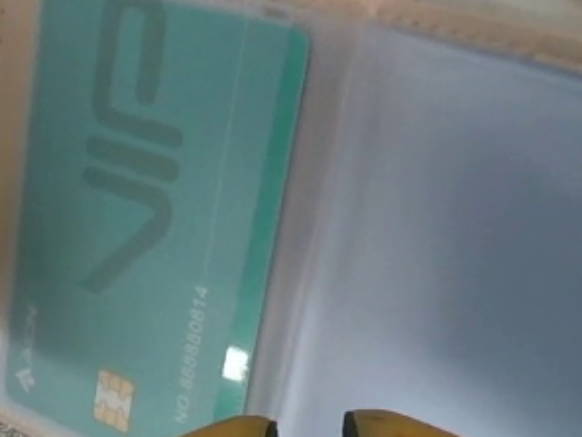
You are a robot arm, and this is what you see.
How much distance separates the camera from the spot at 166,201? ~14.0cm
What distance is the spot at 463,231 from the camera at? ~11.9cm
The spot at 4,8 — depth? ~15.7cm
